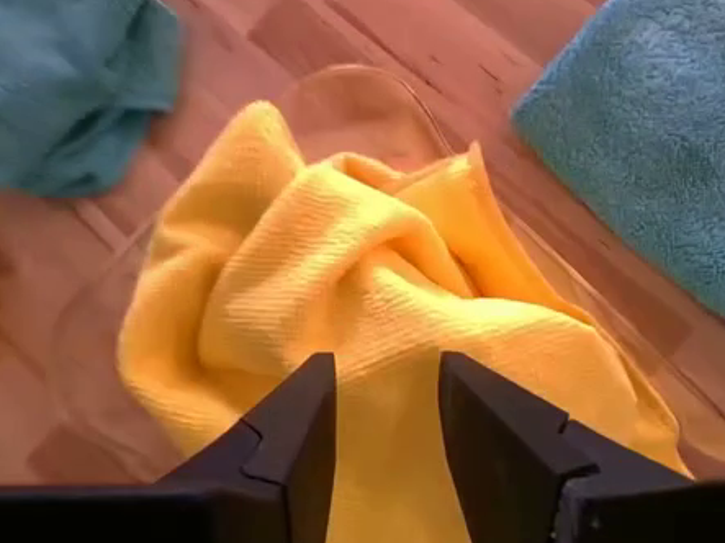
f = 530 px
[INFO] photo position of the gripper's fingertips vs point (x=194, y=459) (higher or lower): higher
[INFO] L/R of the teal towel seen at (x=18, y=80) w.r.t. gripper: left
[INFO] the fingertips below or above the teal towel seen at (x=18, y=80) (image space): below
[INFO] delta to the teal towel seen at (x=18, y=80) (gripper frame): left: 17.6 cm, up: 5.9 cm and forward: 19.1 cm
